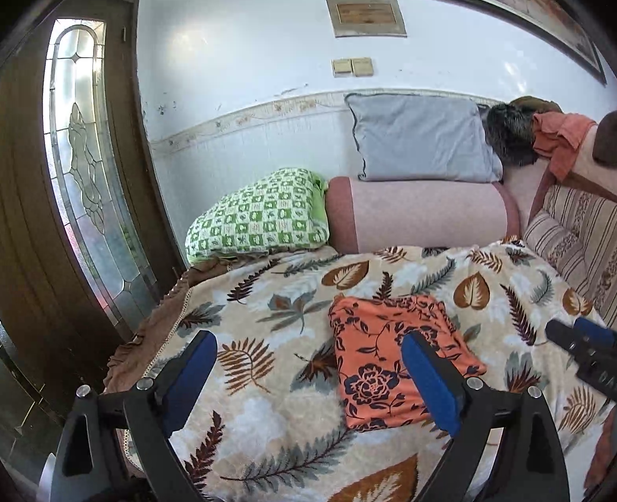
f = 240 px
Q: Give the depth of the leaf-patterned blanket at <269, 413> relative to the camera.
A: About 318 mm.
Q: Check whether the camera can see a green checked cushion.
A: Yep.
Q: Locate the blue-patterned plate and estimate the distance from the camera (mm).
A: I don't see a blue-patterned plate.
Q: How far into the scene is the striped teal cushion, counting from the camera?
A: This photo doesn't show any striped teal cushion.
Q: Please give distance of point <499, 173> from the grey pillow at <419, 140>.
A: About 422 mm.
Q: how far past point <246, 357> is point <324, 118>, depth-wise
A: About 491 mm.
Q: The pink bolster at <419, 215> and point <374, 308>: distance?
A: About 463 mm.
